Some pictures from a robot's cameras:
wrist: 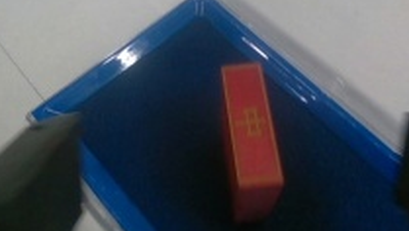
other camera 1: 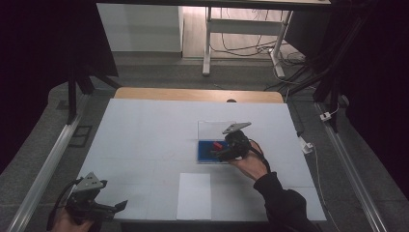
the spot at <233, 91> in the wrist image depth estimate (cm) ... 10.7
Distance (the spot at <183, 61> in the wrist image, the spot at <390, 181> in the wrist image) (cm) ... 8.3
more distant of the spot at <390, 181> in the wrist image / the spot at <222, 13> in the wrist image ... spot at <222, 13> in the wrist image
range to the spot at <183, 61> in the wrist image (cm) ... 16.0
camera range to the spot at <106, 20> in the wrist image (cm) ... 19.0
